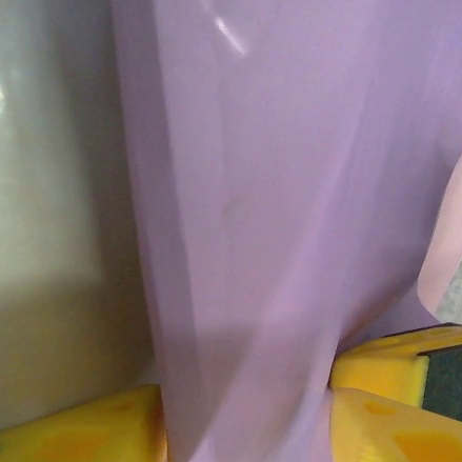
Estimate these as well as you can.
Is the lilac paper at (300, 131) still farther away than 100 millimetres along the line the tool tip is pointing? No.
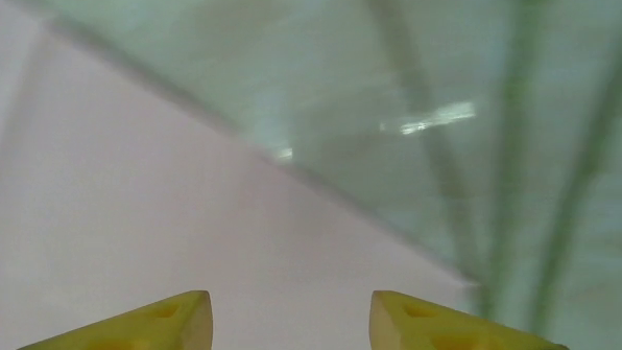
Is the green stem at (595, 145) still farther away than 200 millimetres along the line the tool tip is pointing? No.
